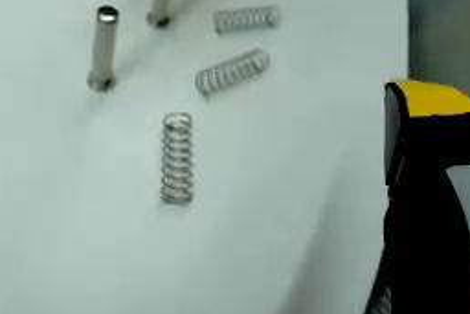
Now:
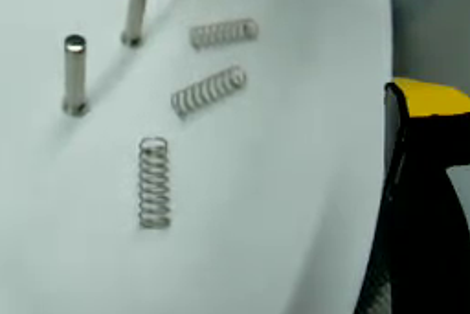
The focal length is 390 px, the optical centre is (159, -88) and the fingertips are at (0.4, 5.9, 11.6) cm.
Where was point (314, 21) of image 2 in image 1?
[331, 11]
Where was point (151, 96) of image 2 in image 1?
[176, 75]
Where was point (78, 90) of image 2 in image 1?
[105, 66]
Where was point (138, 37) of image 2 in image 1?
[166, 18]
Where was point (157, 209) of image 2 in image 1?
[179, 185]
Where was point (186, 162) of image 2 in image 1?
[209, 139]
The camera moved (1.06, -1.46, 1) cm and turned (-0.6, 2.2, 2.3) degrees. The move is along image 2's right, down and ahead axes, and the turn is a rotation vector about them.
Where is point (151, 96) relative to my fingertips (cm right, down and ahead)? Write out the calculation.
In image 1: (176, 75)
Lens distortion: too large to triangulate
Depth ≈ 23.2 cm
Right of the camera ≈ -0.6 cm
Down from the camera ≈ 11.9 cm
From the fingertips = (right, down, depth) − fingertips = (-0.6, 11.9, 23.2) − (0.4, 5.9, 11.6) = (-1.0, 6.0, 11.6) cm
Would the fingertips close on that exact spot? no
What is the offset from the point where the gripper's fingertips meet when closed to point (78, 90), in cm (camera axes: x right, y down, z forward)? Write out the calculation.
In image 1: (105, 66)
Lens distortion: too large to triangulate
Depth ≈ 20.1 cm
Right of the camera ≈ -4.6 cm
Down from the camera ≈ 10.1 cm
From the fingertips = (right, down, depth) − fingertips = (-4.6, 10.1, 20.1) − (0.4, 5.9, 11.6) = (-5.0, 4.2, 8.5) cm
Would the fingertips close on that exact spot? no
